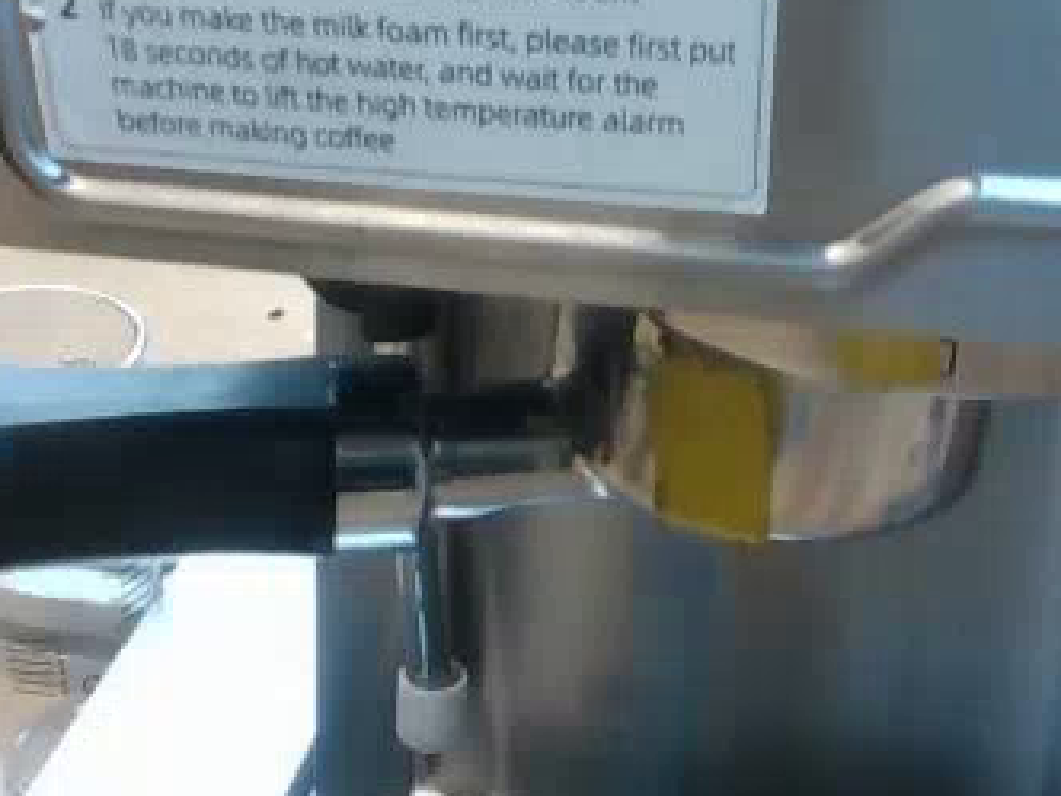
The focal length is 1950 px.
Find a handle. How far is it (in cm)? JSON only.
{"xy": [84, 458], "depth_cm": 24.5}
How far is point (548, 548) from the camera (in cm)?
34.1
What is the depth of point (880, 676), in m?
0.342
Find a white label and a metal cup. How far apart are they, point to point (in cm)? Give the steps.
White label: at (388, 49), depth ~ 17.7 cm
Metal cup: at (851, 458), depth ~ 24.0 cm
Offset in the image plane ~ 6.2 cm
Depth offset = 24.0 - 17.7 = 6.3 cm
Total distance = sqrt(offset in the image plane**2 + depth offset**2) = sqrt(6.2**2 + 6.3**2) = 8.8 cm
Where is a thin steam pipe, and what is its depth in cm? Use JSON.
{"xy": [429, 593], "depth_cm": 34.3}
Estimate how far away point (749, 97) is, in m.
0.174
